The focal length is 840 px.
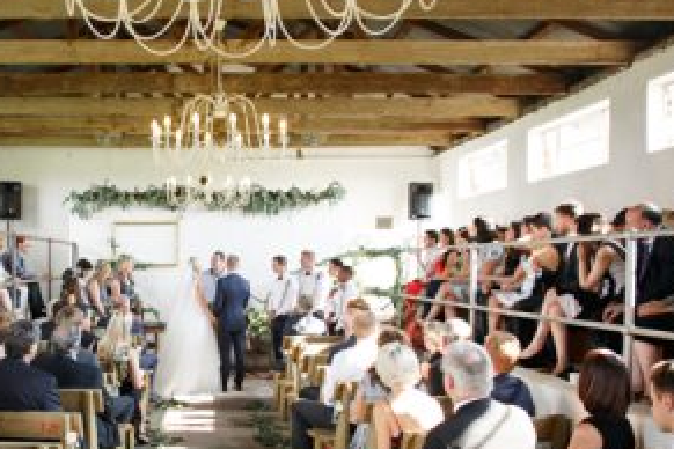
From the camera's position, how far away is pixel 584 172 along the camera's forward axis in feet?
34.0

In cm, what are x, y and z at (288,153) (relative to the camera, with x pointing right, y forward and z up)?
(-86, 1463, 121)

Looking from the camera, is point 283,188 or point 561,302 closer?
point 561,302

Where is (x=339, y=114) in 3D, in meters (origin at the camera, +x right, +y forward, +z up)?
(0.00, 11.31, 1.43)

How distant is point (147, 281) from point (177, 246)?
3.35ft

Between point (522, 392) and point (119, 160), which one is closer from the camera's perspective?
point (522, 392)

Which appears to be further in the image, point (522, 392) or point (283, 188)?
point (283, 188)

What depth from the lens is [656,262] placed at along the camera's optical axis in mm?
4807

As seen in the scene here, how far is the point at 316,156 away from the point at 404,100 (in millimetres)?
4084

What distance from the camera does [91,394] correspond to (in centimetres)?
479

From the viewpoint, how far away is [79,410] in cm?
482

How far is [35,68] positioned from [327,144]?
17.1 ft

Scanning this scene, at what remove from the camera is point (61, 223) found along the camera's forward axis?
14.5m

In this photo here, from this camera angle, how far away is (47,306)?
9.63 metres

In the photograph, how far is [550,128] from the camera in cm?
1161

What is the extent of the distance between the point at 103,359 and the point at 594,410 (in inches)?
178

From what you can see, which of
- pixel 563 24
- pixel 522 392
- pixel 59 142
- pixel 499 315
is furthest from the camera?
pixel 59 142

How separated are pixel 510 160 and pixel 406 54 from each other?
14.7ft

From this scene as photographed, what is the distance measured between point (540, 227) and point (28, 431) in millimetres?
4238

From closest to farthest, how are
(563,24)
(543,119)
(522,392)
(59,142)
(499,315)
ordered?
(522,392) < (499,315) < (563,24) < (543,119) < (59,142)

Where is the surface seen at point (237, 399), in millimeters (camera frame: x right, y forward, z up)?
(-1178, 9817, -2076)

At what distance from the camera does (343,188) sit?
49.8 ft

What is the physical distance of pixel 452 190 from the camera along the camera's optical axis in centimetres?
1507
